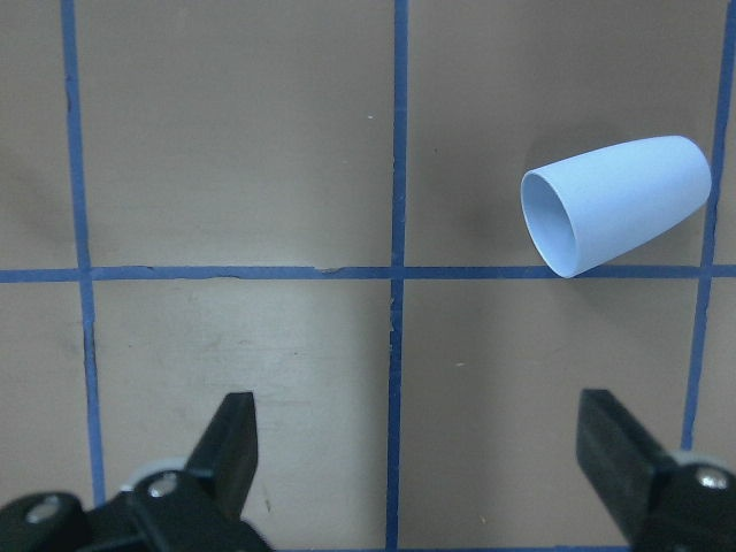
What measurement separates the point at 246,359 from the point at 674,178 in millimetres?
331

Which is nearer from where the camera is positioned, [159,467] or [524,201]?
[524,201]

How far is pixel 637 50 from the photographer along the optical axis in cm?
39.0

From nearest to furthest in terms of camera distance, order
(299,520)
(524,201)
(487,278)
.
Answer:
(524,201)
(487,278)
(299,520)

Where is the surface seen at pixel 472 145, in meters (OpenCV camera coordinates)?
(0.070, -0.095, 0.398)

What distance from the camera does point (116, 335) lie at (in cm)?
41.6

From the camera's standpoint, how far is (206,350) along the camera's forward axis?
0.419 metres

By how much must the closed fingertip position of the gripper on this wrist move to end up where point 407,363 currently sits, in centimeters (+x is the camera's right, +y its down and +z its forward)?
(1.2, 3.2, 26.4)

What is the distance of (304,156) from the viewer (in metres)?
0.397

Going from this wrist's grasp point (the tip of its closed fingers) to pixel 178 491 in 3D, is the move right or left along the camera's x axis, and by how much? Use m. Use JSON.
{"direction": "left", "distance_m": 0.048}

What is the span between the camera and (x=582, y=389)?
1.408 feet

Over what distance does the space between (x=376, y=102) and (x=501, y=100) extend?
0.301 feet

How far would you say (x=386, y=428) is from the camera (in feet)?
1.415

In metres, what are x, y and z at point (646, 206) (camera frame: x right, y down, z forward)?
(0.173, -0.044, 0.345)

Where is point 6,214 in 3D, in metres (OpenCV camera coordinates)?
(-0.277, -0.045, 0.400)

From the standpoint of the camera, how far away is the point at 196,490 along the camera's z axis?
0.331ft

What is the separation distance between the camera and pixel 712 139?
402mm

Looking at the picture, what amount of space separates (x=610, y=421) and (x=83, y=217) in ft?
1.303

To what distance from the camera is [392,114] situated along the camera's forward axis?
394 millimetres

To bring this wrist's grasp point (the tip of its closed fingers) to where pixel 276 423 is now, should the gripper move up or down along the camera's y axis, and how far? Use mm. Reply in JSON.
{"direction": "down", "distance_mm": 81}

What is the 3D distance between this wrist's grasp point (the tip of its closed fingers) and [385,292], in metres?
0.256

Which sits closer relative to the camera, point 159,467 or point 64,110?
point 64,110

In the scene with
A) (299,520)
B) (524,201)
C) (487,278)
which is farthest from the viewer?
(299,520)

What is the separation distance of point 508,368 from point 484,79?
0.220 m

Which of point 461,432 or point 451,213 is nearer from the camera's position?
point 451,213

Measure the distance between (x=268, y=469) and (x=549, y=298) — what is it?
26.2 cm

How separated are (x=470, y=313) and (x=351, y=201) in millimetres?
126
